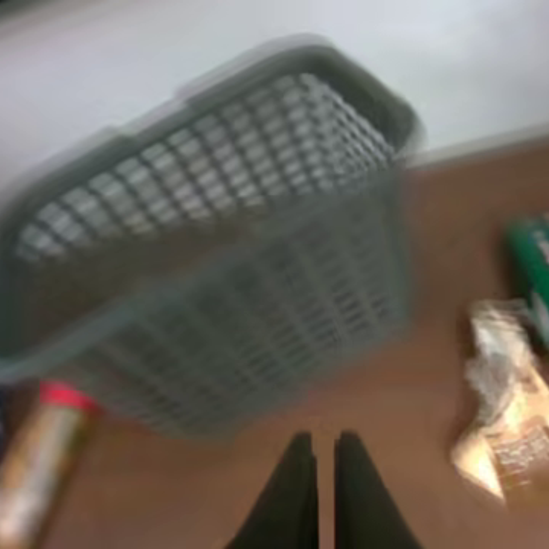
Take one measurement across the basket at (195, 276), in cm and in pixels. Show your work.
Physical size ≈ 37.6 cm
Edge pixels: (134, 132), (277, 402)
Apparent size = sqrt((277 - 134)^2 + (402 - 132)^2) = 306 px
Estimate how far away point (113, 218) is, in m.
0.678
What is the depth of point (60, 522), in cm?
59.0
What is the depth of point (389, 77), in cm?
72.0
